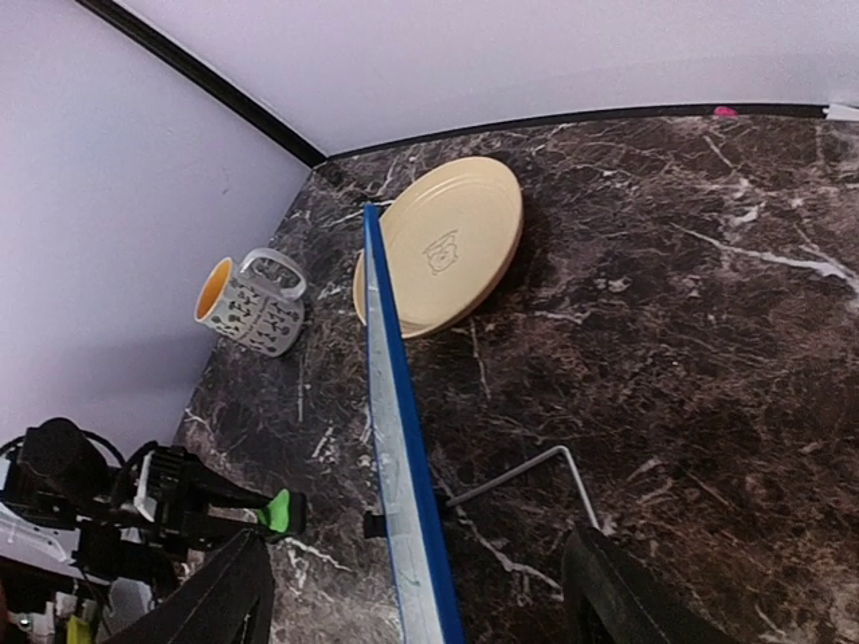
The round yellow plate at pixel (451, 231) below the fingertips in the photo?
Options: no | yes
no
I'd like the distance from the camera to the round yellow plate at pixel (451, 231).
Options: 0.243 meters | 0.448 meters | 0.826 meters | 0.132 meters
0.448 meters
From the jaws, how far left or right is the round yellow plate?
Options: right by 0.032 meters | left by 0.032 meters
right by 0.032 meters
